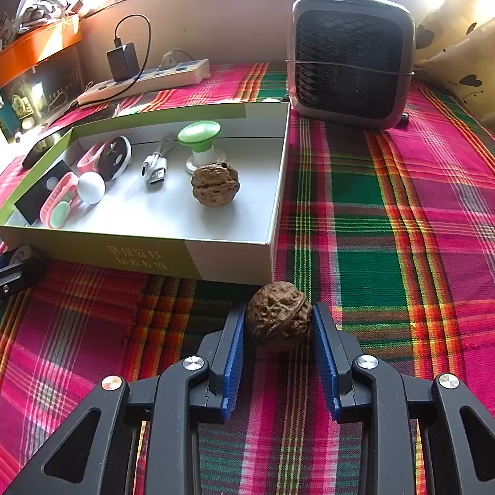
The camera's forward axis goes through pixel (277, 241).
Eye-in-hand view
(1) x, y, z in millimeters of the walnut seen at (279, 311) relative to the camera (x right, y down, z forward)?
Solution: (1, 27, 105)
